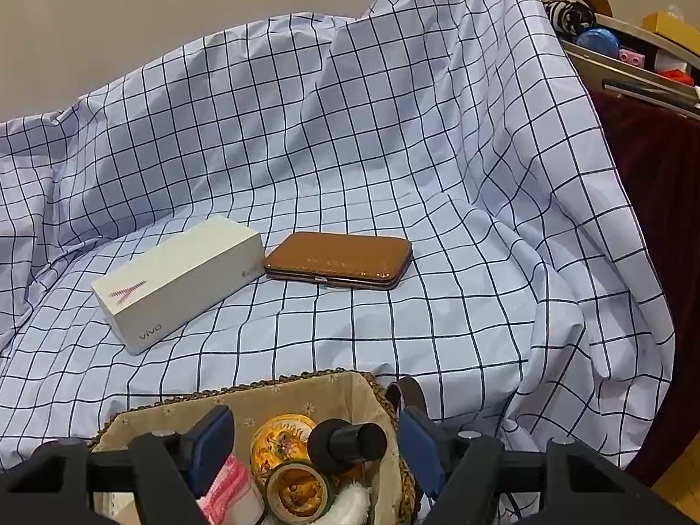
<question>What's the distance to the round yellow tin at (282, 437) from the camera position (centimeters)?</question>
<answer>around 29.6 centimeters</answer>
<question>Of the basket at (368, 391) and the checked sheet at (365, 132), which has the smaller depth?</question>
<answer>the basket</answer>
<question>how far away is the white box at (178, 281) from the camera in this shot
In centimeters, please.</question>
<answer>around 39.6 centimeters</answer>
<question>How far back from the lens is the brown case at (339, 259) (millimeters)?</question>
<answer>around 428 millimeters</answer>
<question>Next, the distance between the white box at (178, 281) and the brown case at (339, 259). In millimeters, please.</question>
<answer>around 160 millimeters</answer>
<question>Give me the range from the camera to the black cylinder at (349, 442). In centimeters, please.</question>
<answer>around 25.0 centimeters</answer>
